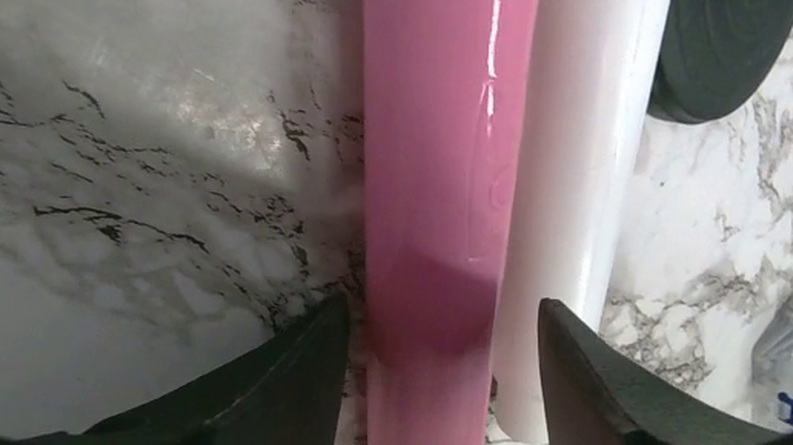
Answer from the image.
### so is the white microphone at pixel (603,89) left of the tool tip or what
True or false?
False.

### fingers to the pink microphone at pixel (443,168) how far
~4.5 centimetres.

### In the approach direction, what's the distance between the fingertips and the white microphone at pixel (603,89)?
~4.0 centimetres.

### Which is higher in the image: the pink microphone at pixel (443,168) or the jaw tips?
The pink microphone at pixel (443,168).

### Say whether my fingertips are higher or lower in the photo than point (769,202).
Lower.

